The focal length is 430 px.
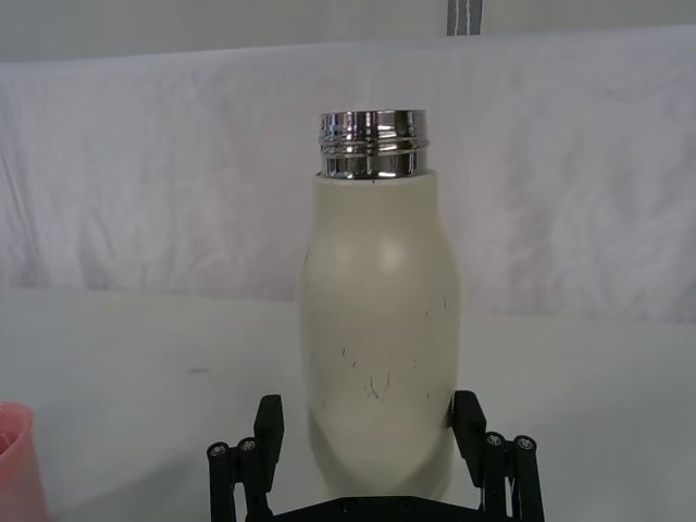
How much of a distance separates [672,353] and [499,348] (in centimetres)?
16.4

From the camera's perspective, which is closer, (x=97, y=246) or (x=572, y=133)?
(x=572, y=133)

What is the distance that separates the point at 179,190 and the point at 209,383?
1.051 ft

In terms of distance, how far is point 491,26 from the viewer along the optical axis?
2.206 feet

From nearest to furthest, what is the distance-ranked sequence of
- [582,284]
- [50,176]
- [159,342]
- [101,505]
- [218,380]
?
[101,505] < [218,380] < [159,342] < [582,284] < [50,176]

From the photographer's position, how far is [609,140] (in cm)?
48.7

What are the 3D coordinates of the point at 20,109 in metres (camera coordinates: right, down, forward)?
(-0.472, -0.227, 0.605)

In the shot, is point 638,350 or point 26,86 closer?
point 638,350

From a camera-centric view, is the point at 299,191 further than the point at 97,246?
No

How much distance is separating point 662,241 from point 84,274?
82.1cm

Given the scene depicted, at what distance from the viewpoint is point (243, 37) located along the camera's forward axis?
0.757 metres

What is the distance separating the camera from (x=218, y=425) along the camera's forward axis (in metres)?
0.335

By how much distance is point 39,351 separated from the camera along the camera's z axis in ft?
1.485

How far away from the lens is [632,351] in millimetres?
419

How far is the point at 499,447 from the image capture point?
0.148 meters

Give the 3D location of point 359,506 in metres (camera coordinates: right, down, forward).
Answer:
(0.003, 0.071, 0.127)

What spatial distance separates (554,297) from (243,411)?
415mm

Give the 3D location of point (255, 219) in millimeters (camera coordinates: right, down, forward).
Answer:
(-133, -68, 594)

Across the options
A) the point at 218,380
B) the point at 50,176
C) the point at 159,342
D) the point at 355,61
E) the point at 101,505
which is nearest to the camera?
the point at 101,505

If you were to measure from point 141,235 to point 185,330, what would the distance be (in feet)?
0.742

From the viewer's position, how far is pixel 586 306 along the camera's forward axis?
0.552 meters

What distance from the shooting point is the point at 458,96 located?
497mm

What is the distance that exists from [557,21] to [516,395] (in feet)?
1.981
